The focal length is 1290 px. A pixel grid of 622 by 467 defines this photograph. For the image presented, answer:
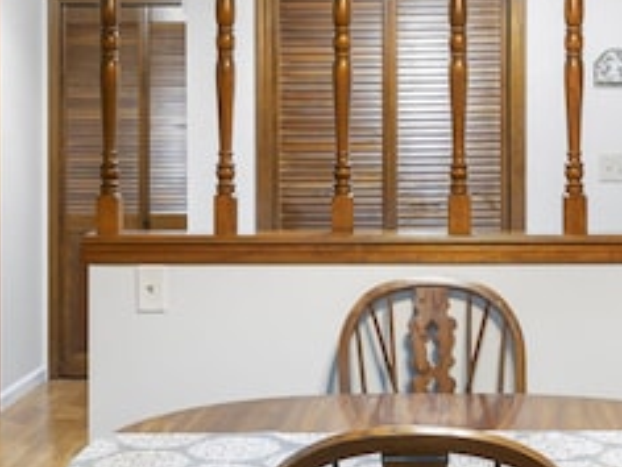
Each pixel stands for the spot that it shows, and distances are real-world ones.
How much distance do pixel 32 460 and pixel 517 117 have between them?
2.31 m

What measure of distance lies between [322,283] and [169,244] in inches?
15.1

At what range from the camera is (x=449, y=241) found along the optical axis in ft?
10.3

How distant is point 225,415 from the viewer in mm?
2634

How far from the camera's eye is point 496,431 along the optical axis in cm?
239

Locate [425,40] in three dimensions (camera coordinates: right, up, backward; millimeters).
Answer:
(421, 706, -4687)

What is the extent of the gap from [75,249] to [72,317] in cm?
35

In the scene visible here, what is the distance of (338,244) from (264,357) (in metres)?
0.33

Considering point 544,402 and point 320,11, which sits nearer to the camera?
point 544,402

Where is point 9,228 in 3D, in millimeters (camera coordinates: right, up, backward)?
(-1376, 29, -6026)

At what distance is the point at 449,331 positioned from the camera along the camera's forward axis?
2.95 m

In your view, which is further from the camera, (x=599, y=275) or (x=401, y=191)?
(x=401, y=191)

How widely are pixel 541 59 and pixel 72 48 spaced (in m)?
2.82

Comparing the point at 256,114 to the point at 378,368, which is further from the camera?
the point at 256,114

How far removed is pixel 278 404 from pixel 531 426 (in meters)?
0.54

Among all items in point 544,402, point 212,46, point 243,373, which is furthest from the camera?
point 212,46

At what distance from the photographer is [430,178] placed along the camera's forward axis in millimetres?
4736

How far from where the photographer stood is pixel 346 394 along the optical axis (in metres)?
2.83

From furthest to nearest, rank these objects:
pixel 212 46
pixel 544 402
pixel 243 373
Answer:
pixel 212 46
pixel 243 373
pixel 544 402

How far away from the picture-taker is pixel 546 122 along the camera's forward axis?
183 inches

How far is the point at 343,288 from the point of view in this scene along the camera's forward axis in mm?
3169

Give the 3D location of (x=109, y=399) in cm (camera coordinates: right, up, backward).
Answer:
(-49, -40, -322)

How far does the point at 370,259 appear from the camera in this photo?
124 inches
